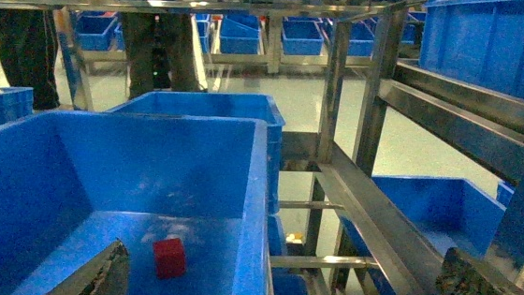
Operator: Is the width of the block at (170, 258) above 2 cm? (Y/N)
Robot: Y
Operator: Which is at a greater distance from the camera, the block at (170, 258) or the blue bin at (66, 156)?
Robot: The blue bin is further away.
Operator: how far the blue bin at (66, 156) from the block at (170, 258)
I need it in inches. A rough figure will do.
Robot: Roughly 11 in.
